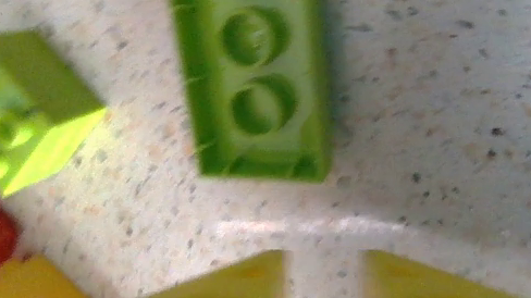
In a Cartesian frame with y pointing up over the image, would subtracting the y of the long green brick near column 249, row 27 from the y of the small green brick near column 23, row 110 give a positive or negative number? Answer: Negative
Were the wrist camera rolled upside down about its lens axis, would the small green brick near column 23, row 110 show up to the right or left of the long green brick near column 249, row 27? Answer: Right
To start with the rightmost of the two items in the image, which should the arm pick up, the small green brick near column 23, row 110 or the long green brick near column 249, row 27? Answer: The long green brick
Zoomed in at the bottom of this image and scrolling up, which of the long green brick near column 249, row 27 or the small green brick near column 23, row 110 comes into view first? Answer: The small green brick
